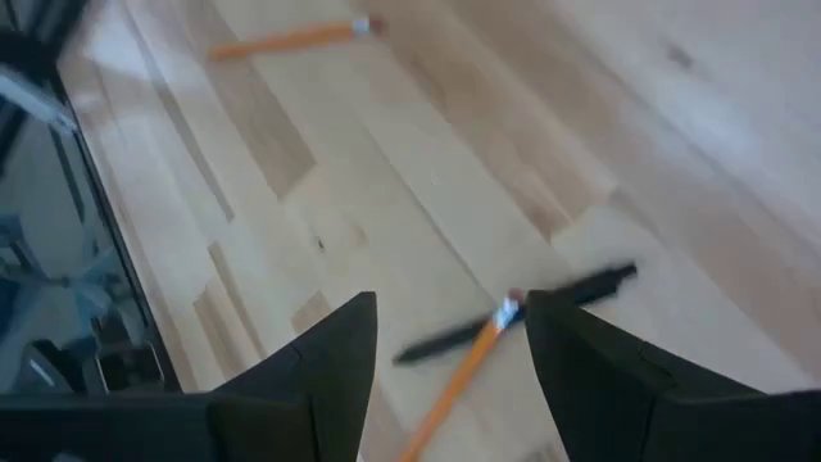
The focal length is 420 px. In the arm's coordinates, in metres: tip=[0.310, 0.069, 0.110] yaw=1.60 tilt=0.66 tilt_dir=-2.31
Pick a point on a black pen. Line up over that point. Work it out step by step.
Black pen: at (515, 320)
Spot straight below the gripper: (549, 287)
Gap right in the image: about -0.017 m
Gap up in the image: about -0.018 m
Image right, in the arm's axes = (cos(yaw), sin(yaw)) = (cos(1.60), sin(1.60)) = (-0.029, 1.000)
Image up, in the arm's axes = (-sin(yaw), cos(yaw)) = (-1.000, -0.029)
Move = gap right * image right + gap up * image up = -0.017 * (-0.029, 1.000) + (-0.018) * (-1.000, -0.029) = (0.018, -0.016) m
Goal = tip + move = (0.310, 0.069) + (0.018, -0.016) = (0.328, 0.053) m
Distance to move = sqrt(0.018^2 + (-0.016)^2) = 0.024 m
Lined up before the move (within 0.02 m)? 0.024 >= 0.02, so no
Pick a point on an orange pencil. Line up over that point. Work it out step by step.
Orange pencil: at (457, 372)
Spot straight below the gripper: (549, 287)
Gap right in the image: about -0.048 m
Gap up in the image: about -0.048 m
Image right, in the arm's axes = (cos(yaw), sin(yaw)) = (cos(1.60), sin(1.60)) = (-0.029, 1.000)
Image up, in the arm's axes = (-sin(yaw), cos(yaw)) = (-1.000, -0.029)
Move = gap right * image right + gap up * image up = -0.048 * (-0.029, 1.000) + (-0.048) * (-1.000, -0.029) = (0.049, -0.047) m
Goal = tip + move = (0.310, 0.069) + (0.049, -0.047) = (0.359, 0.022) m
Distance to move = sqrt(0.049^2 + (-0.047)^2) = 0.068 m
Lined up before the move (within 0.02 m)? 0.068 >= 0.02, so no
